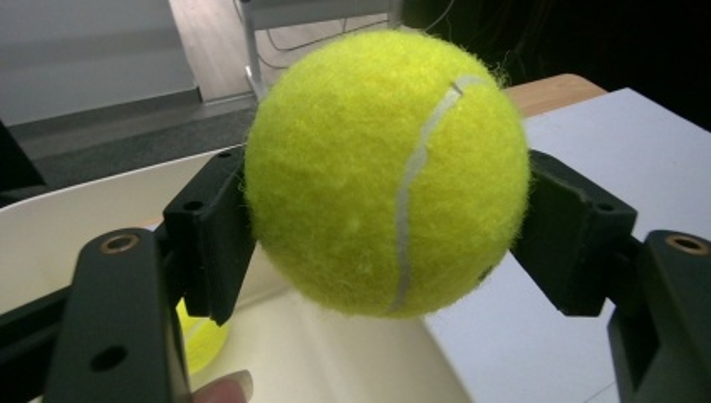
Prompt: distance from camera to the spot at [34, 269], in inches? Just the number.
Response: 7.9

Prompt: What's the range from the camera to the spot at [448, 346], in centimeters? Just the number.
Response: 28.8

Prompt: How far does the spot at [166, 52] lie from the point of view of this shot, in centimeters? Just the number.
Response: 146.1

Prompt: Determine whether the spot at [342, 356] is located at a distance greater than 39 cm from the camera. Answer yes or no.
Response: No

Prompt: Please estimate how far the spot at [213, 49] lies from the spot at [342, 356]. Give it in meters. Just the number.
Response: 2.173

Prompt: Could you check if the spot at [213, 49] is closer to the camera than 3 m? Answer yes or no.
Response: Yes

